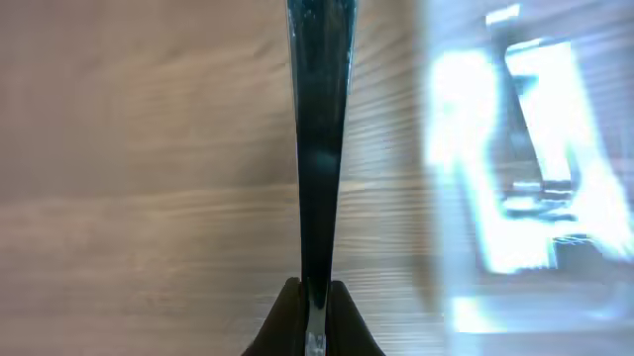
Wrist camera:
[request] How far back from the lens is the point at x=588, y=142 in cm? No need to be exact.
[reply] 25
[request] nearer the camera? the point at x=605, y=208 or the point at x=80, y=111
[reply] point at x=605, y=208
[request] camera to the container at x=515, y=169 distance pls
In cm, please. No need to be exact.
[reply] 26
